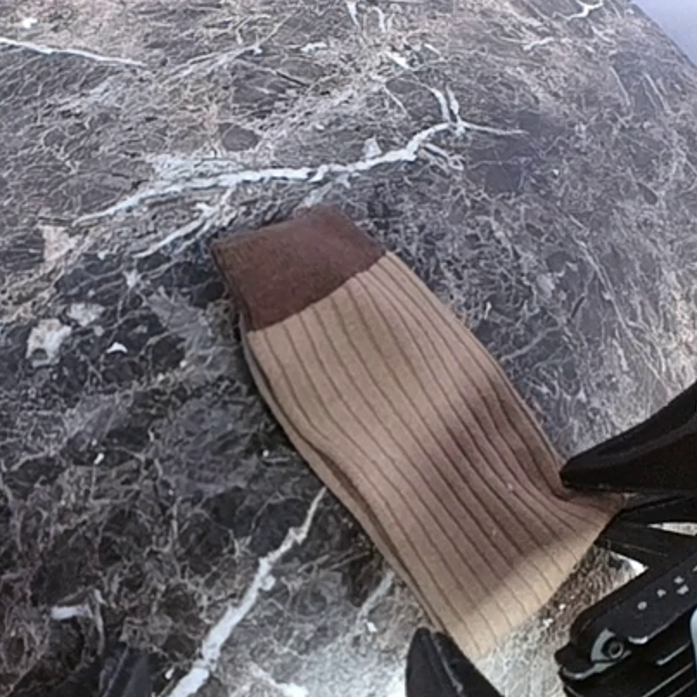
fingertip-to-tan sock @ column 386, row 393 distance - 0.113m.
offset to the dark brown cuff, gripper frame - Right by 0.004m / up by 0.030m / forward by 0.131m.
